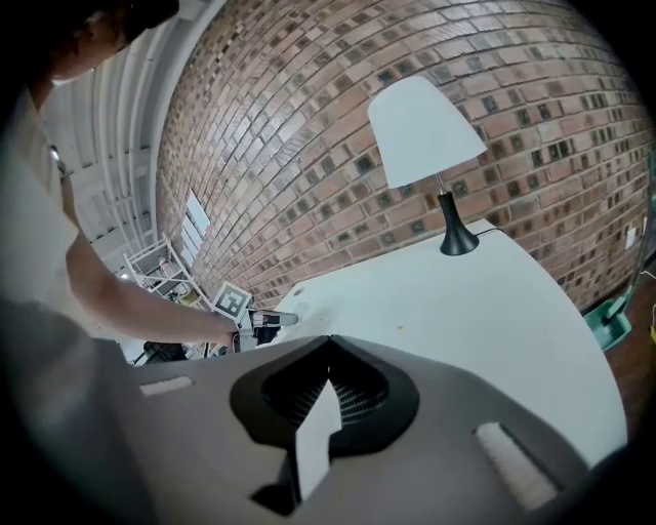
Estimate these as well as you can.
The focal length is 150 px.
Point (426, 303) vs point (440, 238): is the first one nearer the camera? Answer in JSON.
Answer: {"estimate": true}
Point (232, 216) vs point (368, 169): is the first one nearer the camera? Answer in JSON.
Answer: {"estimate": false}
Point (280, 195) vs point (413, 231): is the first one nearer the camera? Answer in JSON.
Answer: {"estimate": false}
